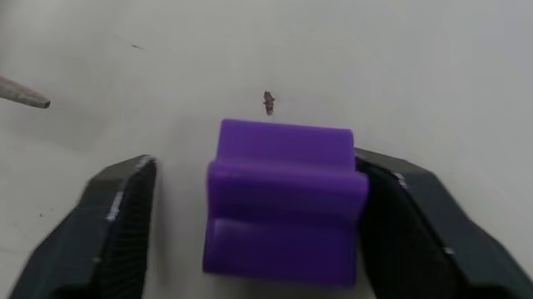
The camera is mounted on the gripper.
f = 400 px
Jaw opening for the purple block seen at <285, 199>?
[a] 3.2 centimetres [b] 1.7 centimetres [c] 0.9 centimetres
a
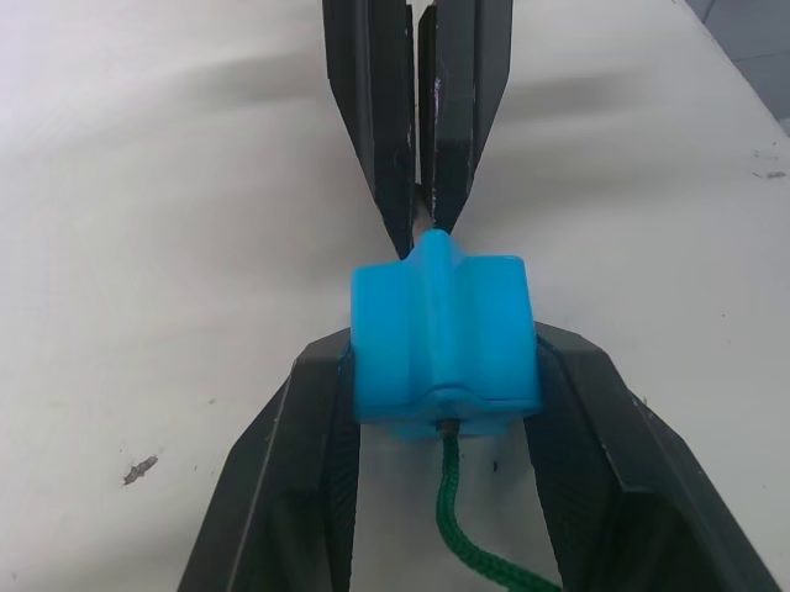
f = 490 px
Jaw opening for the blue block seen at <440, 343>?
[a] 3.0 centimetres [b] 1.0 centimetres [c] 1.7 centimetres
a
